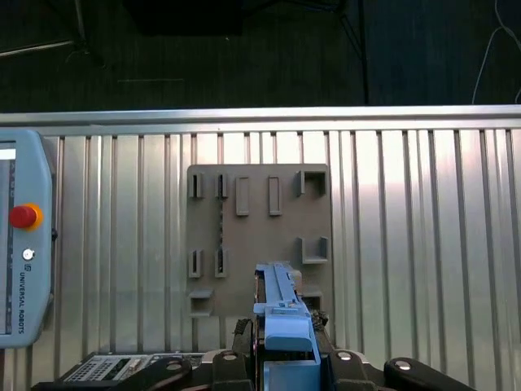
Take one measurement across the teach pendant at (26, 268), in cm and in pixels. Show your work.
Physical size ≈ 28.7 cm
Edges: (26, 129), (26, 345)
Size in the image = 345 - 129 = 216 px
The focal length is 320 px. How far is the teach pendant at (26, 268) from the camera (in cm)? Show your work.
Distance = focal length · physical size / size in the image = 320 · 28.7 / 216 = 42.5 cm
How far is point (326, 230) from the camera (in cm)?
46.6
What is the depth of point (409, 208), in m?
0.477
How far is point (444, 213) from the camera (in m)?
0.477
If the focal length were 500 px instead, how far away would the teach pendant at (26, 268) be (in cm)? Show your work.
Distance = focal length · physical size / size in the image = 500 · 28.7 / 216 = 66.4 cm
